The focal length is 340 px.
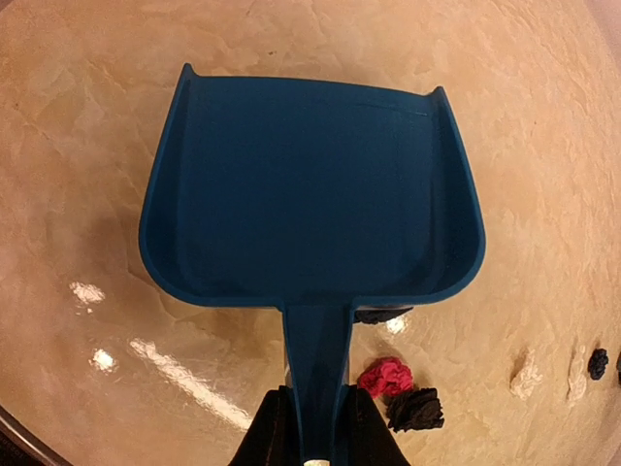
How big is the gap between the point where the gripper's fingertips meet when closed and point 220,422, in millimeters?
95

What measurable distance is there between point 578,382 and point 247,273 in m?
0.412

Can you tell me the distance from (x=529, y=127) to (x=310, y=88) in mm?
200

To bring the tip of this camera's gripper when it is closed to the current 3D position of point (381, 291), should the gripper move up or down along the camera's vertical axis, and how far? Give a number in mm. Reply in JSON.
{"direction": "up", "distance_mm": 30}

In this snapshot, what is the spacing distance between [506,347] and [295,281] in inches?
8.13

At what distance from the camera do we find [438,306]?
7.90 inches

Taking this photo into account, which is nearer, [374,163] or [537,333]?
[374,163]

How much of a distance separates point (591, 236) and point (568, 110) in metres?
0.131

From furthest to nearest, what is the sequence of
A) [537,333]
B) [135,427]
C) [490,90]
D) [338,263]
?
[537,333], [490,90], [135,427], [338,263]

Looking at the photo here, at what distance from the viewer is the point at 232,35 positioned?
5.96 inches

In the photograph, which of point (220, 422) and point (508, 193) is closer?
point (220, 422)

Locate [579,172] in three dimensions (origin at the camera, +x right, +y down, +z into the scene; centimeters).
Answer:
(26.3, -6.0, 26.1)

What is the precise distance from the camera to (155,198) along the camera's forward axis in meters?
0.104

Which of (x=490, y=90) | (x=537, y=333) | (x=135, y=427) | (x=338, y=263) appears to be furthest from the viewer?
(x=537, y=333)

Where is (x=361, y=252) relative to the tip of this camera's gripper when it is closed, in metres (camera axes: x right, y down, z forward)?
(0.017, -0.044, 0.030)

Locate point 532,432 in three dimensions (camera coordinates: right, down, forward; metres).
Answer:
(0.229, 0.206, 0.262)

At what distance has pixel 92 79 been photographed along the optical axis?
130 millimetres

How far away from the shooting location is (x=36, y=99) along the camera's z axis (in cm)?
12.0

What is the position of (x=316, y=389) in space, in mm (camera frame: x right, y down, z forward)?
(1, 41, 83)

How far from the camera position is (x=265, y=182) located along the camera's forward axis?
126mm

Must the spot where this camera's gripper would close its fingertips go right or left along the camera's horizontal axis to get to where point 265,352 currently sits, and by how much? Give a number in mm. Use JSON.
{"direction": "left", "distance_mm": 24}

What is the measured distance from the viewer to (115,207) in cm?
13.9

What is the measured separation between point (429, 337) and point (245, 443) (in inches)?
6.34

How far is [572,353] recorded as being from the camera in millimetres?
276

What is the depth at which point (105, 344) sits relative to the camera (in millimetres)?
138

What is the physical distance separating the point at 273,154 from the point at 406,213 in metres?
0.056

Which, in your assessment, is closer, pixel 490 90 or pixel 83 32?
pixel 83 32
